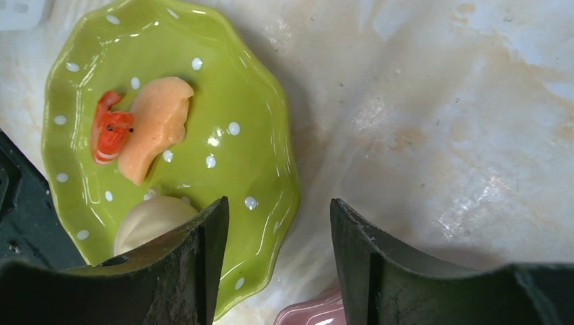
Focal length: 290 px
1. left or right: gripper position relative to the peach-coloured slice at (160, 105) in the image?
right
2. The shrimp at (112, 128) to the left of the fingertips?
yes
3. Is 3 cm of forward travel enough to carry the fingertips beyond the point where they line up with the peach-coloured slice at (160, 105)?
no
